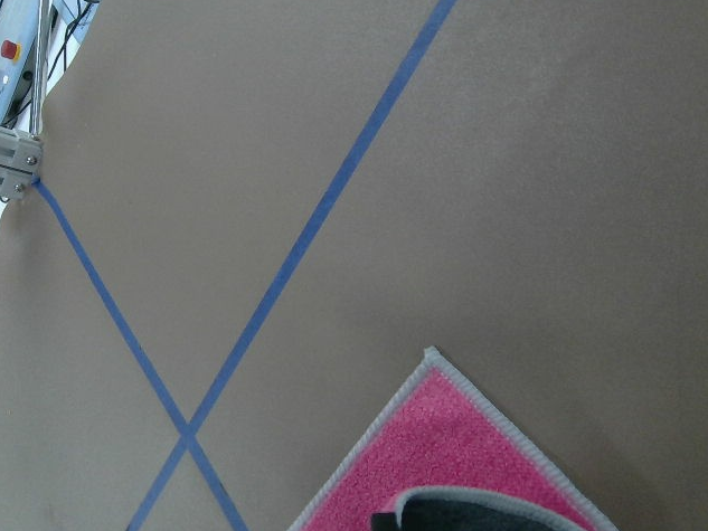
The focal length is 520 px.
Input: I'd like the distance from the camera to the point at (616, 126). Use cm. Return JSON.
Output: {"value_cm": 20.6}
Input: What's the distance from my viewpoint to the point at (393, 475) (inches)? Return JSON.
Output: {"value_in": 9.4}
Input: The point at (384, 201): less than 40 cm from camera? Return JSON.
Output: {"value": true}
